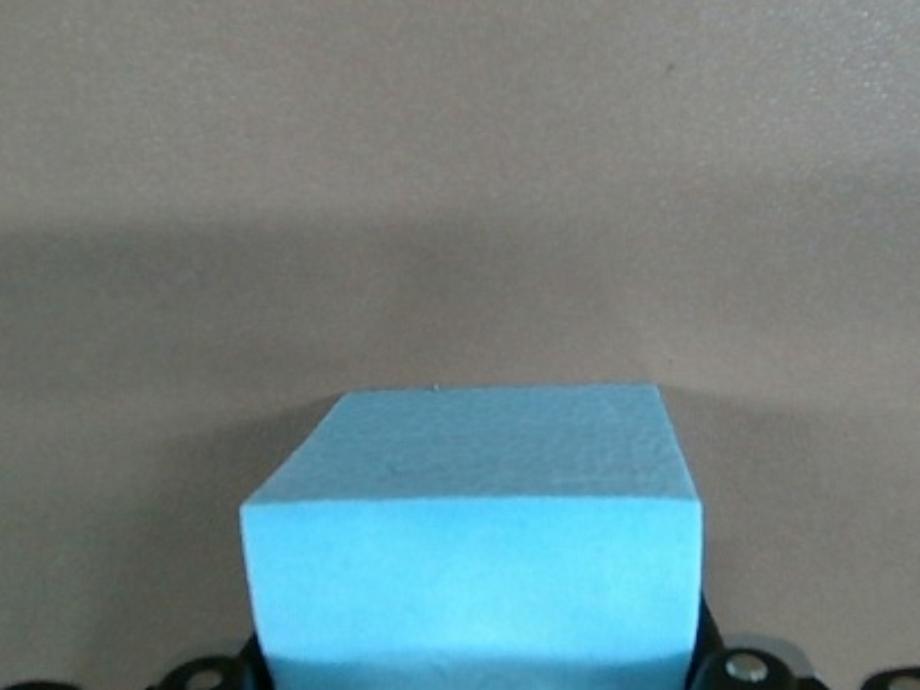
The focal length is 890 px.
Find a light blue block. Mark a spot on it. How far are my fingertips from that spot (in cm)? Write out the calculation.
Where the fingertips would meet: at (497, 586), depth ≈ 16.4 cm
Light blue block: at (475, 558), depth ≈ 11.0 cm
Forward = object depth - fingertip depth = 11.0 - 16.4 = -5.4 cm
Right of the fingertips ≈ 0.1 cm
Down from the fingertips ≈ -2.3 cm
Straight-line distance = √(forward² + right² + down²) = √((-5.4)² + 0.1² + (-2.3)²) = 5.9 cm
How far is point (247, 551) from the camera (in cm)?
11.0
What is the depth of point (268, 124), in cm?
16.3
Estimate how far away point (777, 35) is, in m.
0.161
